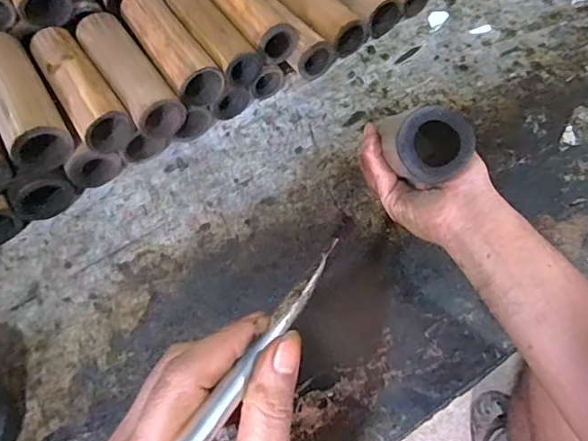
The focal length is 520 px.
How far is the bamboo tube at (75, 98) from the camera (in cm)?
56.0
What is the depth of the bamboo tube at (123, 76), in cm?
57.5
